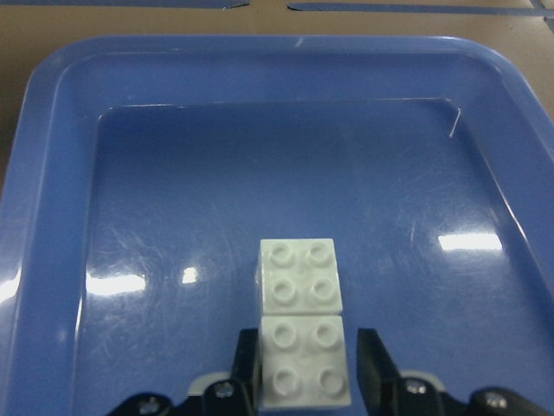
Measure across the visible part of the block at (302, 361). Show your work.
Actual span ≈ 3.0 cm
Endpoints: (263, 363), (346, 360)
Span in the image = sqrt((346 - 263)^2 + (363 - 360)^2) = 83 px
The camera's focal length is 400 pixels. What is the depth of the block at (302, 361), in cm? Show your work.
Depth = focal length * actual span / span in the image = 400 * 3.0 / 83 = 14.5 cm
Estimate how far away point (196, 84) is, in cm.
22.4
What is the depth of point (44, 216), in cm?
16.2
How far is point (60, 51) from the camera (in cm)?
20.1
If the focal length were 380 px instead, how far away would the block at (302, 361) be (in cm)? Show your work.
Depth = focal length * actual span / span in the image = 380 * 3.0 / 83 = 13.7 cm
